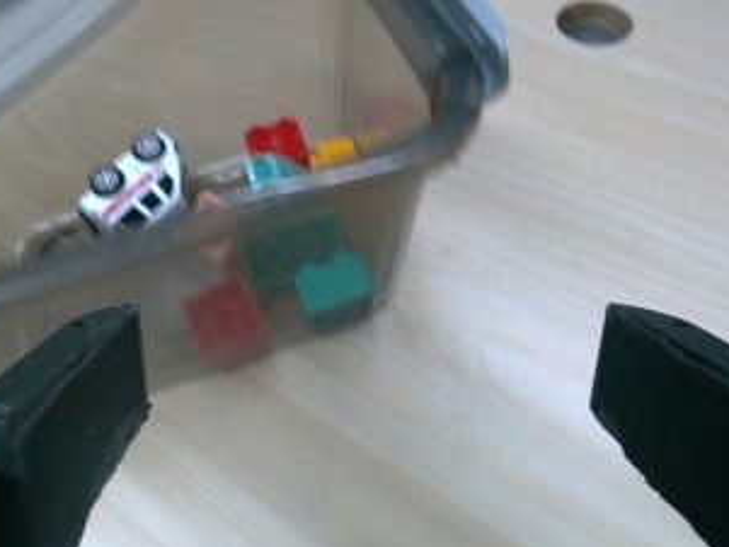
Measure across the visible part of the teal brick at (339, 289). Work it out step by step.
True size ≈ 3.0 cm
Edges: (304, 303), (370, 278)
Size in the image = √((370 - 304)² + (303 - 278)²) = 71 px
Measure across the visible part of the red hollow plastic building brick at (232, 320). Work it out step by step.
True size ≈ 2.8 cm
Edges: (193, 339), (257, 309)
Size in the image = √((257 - 193)² + (339 - 309)²) = 71 px
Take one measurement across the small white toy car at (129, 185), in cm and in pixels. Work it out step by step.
True size ≈ 5.4 cm
Edges: (79, 206), (182, 165)
Size in the image = √((182 - 79)² + (206 - 165)²) = 111 px
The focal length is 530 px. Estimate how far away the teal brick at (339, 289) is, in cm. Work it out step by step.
Distance from the camera = focal length × true size / size in the image = 530 × 3.0 / 71 = 22.4 cm
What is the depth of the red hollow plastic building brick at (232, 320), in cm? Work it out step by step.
Distance from the camera = focal length × true size / size in the image = 530 × 2.8 / 71 = 20.9 cm
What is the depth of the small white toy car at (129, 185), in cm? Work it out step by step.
Distance from the camera = focal length × true size / size in the image = 530 × 5.4 / 111 = 25.8 cm
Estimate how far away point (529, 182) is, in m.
0.296
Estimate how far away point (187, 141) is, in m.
0.332
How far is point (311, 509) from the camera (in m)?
0.221
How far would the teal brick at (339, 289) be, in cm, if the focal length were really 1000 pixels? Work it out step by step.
Distance from the camera = focal length × true size / size in the image = 1000 × 3.0 / 71 = 42.3 cm
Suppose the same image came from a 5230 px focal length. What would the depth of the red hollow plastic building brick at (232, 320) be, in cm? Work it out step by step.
Distance from the camera = focal length × true size / size in the image = 5230 × 2.8 / 71 = 206.3 cm
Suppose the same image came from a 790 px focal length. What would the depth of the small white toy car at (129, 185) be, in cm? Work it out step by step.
Distance from the camera = focal length × true size / size in the image = 790 × 5.4 / 111 = 38.4 cm
